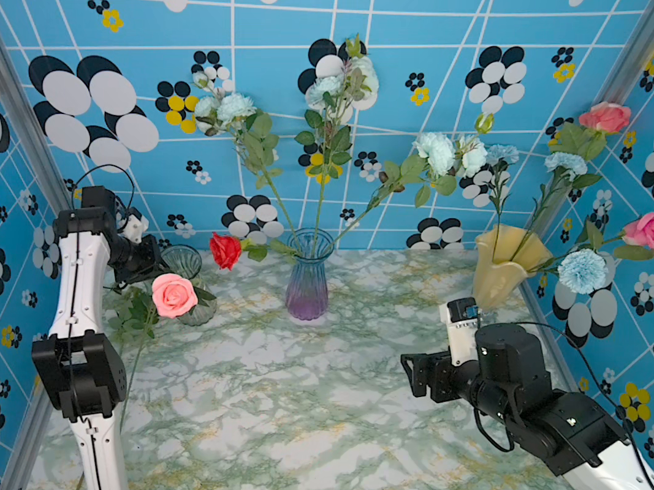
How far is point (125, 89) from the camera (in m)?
0.91
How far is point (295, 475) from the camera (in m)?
0.87
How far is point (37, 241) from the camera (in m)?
1.04
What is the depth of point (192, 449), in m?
0.90
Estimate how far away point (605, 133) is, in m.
0.89
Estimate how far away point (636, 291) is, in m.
0.87
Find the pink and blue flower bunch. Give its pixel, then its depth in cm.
(581, 255), 74.2 cm
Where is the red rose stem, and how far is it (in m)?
(260, 252), 0.884 m
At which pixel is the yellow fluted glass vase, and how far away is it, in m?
(504, 256), 1.001 m
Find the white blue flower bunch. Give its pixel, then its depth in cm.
(437, 161), 75.2 cm
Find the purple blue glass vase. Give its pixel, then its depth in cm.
(308, 287), 107.7 cm
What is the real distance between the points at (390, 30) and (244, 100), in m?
0.30
